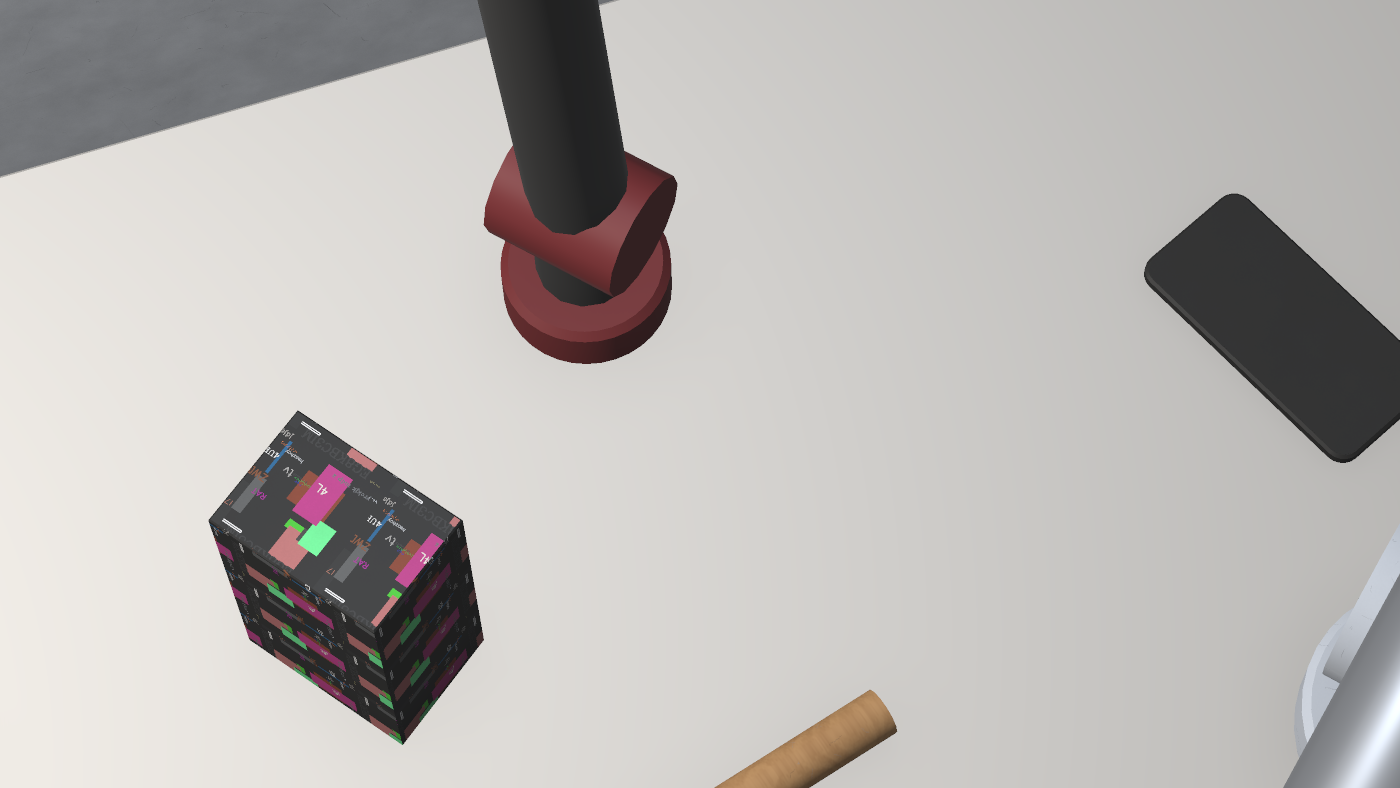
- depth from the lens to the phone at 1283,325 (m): 1.93
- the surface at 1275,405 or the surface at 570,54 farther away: surface at 1275,405
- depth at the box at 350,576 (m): 1.71
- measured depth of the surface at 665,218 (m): 1.87
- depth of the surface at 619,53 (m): 2.00
